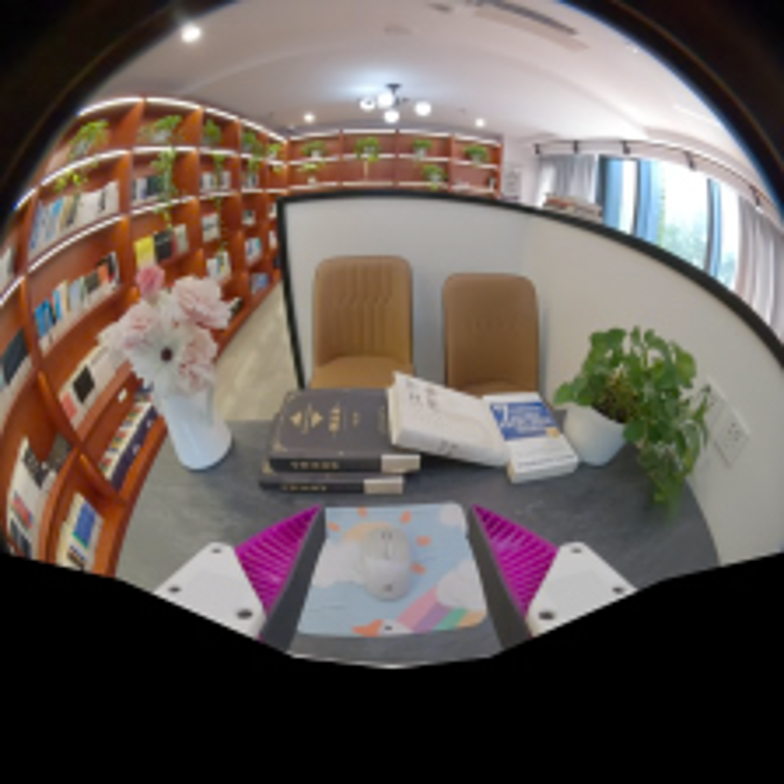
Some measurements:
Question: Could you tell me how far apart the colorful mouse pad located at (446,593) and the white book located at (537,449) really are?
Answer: 0.304 m or so.

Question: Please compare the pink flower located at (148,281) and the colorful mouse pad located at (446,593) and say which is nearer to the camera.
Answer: It's the pink flower.

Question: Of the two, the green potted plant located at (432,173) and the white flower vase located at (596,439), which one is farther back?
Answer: The more distant is the green potted plant.

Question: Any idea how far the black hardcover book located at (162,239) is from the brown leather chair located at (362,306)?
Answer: Close to 1.578 m.

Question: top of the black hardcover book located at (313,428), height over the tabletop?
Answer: Its top is 0.069 m up.

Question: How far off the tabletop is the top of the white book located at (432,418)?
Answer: It reaches 0.109 m.

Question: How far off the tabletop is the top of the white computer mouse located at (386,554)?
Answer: It reaches 0.020 m.

